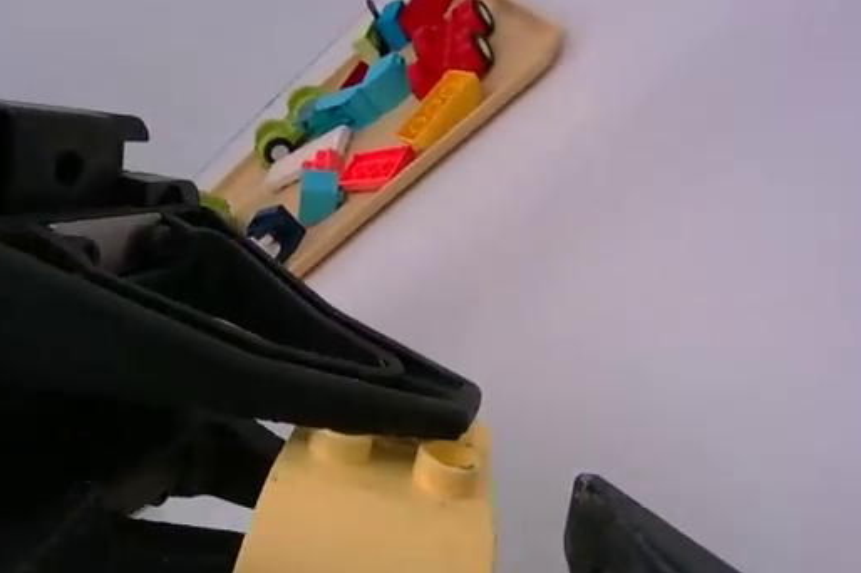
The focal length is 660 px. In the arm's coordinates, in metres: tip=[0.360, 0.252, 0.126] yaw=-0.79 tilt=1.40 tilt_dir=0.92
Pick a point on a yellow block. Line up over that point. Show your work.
Yellow block: pixel (366, 558)
Going straight down, the gripper lands at: (338, 515)
Gap right in the image ≈ 0.006 m
Gap up in the image ≈ -0.009 m
Image right, in the arm's axes = (cos(yaw), sin(yaw)) = (cos(-0.79), sin(-0.79)) = (0.704, -0.710)
Image up, in the arm's axes = (-sin(yaw), cos(yaw)) = (0.710, 0.704)
Move = gap right × image right + gap up × image up = 0.006 × (0.704, -0.710) + (-0.009) × (0.710, 0.704) = (-0.002, -0.011) m
Target = tip + move = (0.360, 0.252) + (-0.002, -0.011) = (0.358, 0.241) m
Distance to move = √((-0.002)² + (-0.011)²) = 0.011 m
Lined up already (within 0.02 m)? 0.011 < 0.02, so yes
